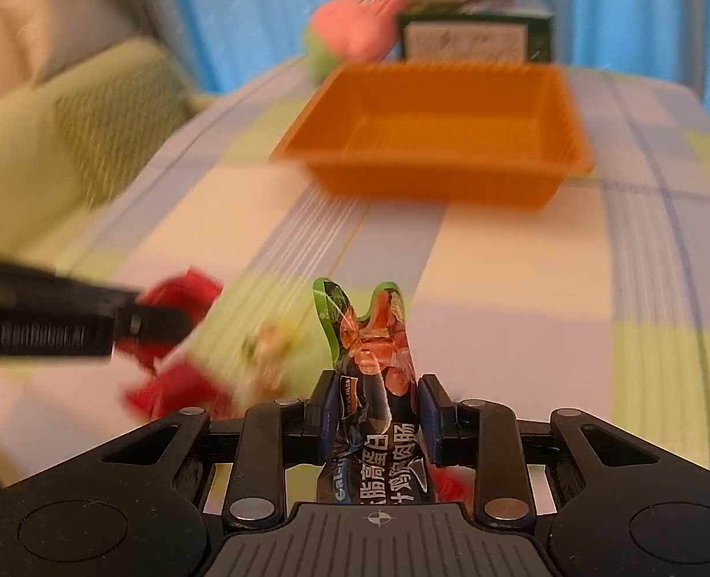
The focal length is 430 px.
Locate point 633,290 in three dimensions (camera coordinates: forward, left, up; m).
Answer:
(0.274, -0.204, -0.002)

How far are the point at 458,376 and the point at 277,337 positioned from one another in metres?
0.12

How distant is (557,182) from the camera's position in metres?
0.31

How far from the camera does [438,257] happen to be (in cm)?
33.2

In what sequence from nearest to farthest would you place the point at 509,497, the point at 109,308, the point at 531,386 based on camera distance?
the point at 509,497 → the point at 109,308 → the point at 531,386

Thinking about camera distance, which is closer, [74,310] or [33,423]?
[74,310]

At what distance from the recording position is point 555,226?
334 mm

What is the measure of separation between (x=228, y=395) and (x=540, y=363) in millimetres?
199

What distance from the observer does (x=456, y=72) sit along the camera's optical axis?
435 mm

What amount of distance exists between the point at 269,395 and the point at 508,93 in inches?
15.73

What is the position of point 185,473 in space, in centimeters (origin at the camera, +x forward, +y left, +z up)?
(6.9, 3.1, -3.3)

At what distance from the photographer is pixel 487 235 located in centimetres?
33.9

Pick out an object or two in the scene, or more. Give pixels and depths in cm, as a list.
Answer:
- sausage stick (371, 348): 14.1 cm

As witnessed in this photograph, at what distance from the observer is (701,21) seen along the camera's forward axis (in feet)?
1.40

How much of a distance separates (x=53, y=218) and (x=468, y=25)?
129.1cm

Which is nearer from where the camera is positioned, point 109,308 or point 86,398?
point 109,308

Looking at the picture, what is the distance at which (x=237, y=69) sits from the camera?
4.148 ft

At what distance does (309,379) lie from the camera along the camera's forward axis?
0.895ft
